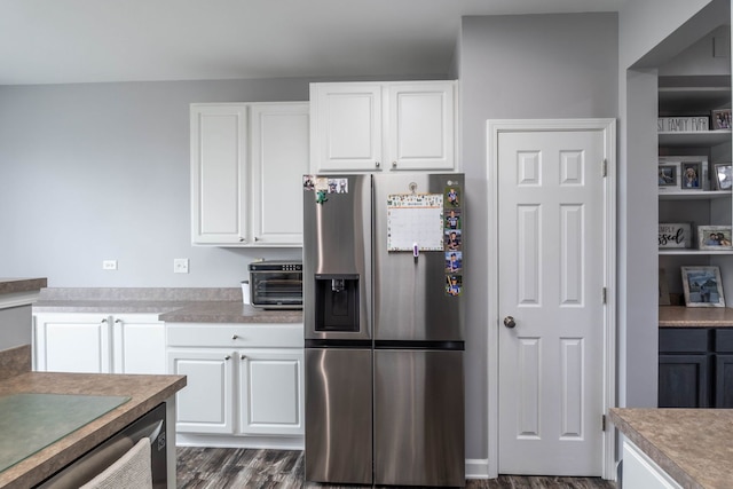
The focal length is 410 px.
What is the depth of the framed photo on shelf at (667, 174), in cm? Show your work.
Endpoints: (669, 161), (669, 189)
Real size: about 17.8 cm
Apparent size = 189 - 161 = 28 px
Distance from the camera = focal length * real size / apparent size = 410 * 17.8 / 28 = 260.6 cm
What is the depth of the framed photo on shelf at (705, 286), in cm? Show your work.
Endpoints: (682, 286), (722, 286)
Real size: about 26.5 cm
Apparent size = 722 - 682 = 40 px
Distance from the camera = focal length * real size / apparent size = 410 * 26.5 / 40 = 271.6 cm
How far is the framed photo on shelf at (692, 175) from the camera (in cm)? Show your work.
Endpoints: (691, 162), (691, 189)
Real size: about 17.5 cm
Apparent size = 189 - 162 = 27 px
Distance from the camera = focal length * real size / apparent size = 410 * 17.5 / 27 = 265.7 cm
